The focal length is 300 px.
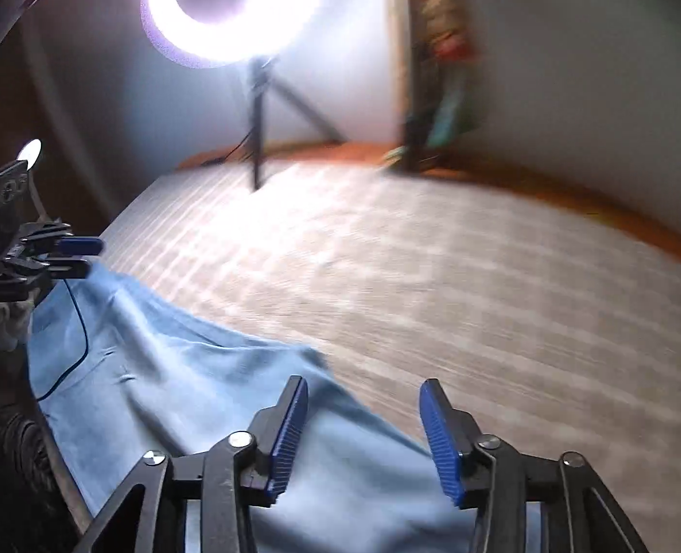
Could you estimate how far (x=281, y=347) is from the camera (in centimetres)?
18.9

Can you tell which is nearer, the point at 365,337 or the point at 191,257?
the point at 365,337

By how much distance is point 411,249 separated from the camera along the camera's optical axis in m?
0.222

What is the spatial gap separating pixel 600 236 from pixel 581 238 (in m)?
0.025

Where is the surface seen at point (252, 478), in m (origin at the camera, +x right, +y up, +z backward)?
(-0.023, -0.048, -0.059)

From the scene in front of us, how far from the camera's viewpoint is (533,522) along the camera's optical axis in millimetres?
85

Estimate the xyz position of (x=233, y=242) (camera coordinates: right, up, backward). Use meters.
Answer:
(-0.106, 0.035, -0.283)

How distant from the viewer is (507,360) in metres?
0.147

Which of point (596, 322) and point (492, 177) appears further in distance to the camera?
point (492, 177)

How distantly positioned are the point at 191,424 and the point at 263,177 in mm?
307

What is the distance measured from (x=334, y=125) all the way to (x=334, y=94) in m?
0.047

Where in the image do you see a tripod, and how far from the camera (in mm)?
[257, 122], 364 mm

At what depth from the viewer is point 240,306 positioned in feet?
0.728

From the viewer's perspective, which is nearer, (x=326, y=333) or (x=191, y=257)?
(x=326, y=333)

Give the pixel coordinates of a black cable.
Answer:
[86,347]

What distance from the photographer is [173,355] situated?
20.5 centimetres

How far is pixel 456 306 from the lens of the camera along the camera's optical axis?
0.180 meters

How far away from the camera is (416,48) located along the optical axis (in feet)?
0.779

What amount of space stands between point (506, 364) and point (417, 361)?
0.173 ft
